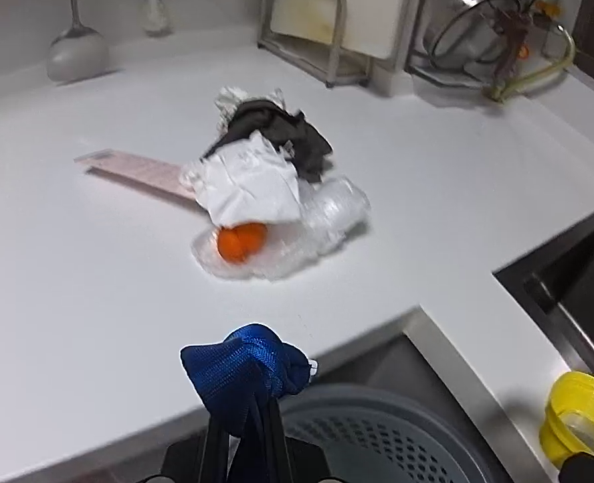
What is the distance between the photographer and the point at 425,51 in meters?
0.566

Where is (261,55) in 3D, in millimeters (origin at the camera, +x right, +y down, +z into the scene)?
(-53, -335, 679)

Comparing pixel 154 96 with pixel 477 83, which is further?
pixel 477 83

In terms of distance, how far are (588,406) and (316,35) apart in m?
0.590

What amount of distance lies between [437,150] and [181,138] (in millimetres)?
310

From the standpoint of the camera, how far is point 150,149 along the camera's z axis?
40.3 cm

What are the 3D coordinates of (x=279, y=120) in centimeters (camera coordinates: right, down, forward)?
(-1.3, -10.8, 35.7)

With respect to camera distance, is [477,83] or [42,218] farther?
[477,83]

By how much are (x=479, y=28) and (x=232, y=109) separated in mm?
396

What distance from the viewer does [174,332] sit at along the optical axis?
0.815 feet

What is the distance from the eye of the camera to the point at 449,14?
1.591 feet

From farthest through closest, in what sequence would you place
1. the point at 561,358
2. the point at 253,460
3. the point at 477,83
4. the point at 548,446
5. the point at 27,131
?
the point at 477,83 > the point at 27,131 > the point at 561,358 > the point at 548,446 > the point at 253,460

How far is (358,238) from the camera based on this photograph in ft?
1.124

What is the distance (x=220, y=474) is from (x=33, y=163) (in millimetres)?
420

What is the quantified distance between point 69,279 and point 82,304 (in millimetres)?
28

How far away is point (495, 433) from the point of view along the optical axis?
0.823 ft

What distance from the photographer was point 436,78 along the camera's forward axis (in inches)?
22.39

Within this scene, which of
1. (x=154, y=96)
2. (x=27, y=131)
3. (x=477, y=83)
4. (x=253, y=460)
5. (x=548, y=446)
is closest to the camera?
(x=253, y=460)

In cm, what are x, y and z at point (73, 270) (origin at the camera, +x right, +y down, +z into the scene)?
(-16.4, 1.8, 27.1)

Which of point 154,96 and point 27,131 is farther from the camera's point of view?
point 154,96

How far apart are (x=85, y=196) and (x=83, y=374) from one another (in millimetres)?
184

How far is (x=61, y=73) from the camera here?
50.2cm

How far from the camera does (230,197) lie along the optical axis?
0.931ft
